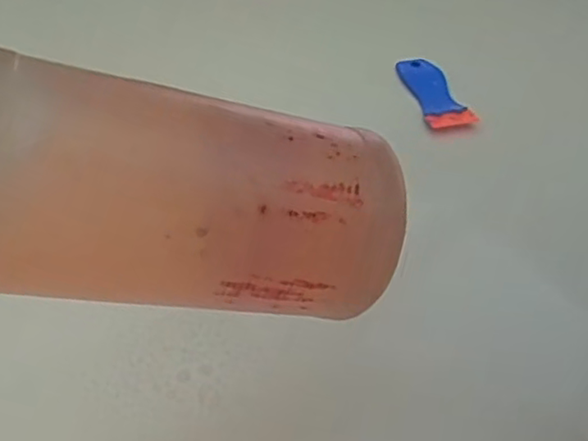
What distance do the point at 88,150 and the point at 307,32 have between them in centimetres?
35.8

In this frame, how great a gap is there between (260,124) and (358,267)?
6.7cm

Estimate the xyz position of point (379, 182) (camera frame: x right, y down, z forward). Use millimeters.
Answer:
(34, -15, 256)

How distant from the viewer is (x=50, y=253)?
0.721ft

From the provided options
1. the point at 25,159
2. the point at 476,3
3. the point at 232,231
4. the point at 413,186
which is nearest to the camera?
the point at 25,159

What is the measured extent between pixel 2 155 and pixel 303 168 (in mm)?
100

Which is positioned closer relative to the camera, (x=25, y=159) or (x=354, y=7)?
(x=25, y=159)

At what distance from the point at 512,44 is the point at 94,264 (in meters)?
0.39

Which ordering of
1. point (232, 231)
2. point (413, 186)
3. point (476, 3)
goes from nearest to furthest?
point (232, 231) → point (476, 3) → point (413, 186)

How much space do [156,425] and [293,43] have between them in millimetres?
321

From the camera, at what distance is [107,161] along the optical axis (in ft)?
0.71

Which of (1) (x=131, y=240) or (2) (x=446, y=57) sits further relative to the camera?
(2) (x=446, y=57)

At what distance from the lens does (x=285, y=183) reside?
0.777ft

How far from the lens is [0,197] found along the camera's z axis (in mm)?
206

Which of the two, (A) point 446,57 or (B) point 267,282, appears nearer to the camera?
(B) point 267,282

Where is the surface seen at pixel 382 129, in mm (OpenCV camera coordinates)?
(70, -72, 511)

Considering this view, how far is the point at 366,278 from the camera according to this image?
0.26 metres

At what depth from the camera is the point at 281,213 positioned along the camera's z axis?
0.23 metres

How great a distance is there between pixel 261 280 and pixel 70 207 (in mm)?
72

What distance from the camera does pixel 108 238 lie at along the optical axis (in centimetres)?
21.9

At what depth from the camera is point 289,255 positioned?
0.24 meters

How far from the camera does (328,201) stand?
9.54 inches

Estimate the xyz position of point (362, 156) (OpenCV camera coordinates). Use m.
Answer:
(0.027, -0.025, 0.259)
